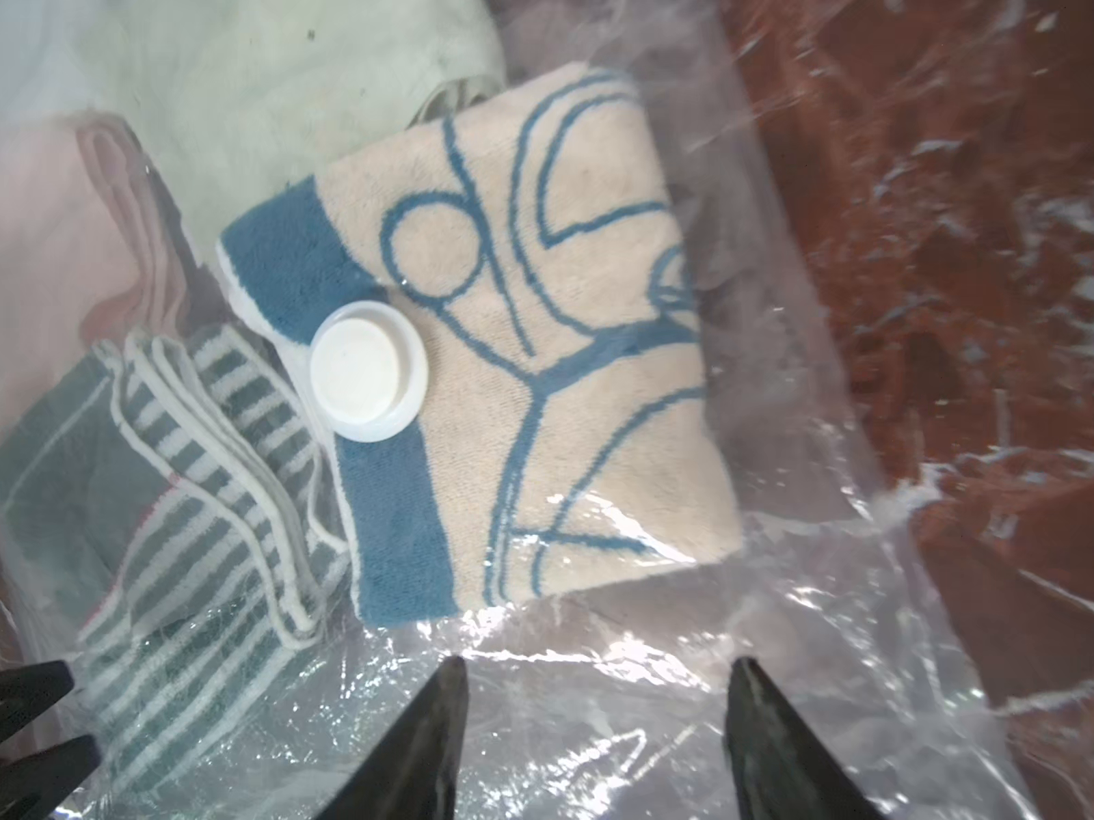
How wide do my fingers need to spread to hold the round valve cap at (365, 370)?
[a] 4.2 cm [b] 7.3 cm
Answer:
[a] 4.2 cm
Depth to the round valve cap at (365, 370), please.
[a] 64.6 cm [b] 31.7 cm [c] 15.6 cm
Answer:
[c] 15.6 cm
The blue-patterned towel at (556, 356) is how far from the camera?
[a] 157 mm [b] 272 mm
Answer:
[a] 157 mm
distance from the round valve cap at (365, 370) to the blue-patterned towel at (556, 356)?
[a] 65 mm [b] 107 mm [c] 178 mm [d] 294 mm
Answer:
[a] 65 mm
